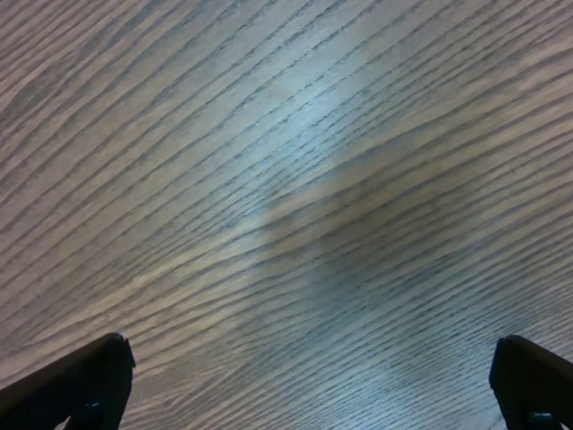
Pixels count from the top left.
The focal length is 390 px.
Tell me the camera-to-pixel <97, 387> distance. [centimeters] roughly 8.3 cm
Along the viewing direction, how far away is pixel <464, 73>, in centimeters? roughly 18.0 cm
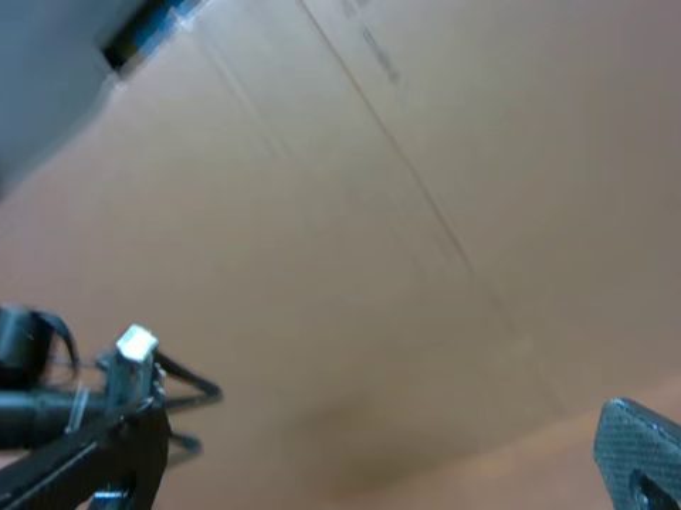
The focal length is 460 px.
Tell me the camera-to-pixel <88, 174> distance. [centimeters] roughly 80.5 cm
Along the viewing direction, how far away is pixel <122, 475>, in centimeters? roughly 8.4 cm
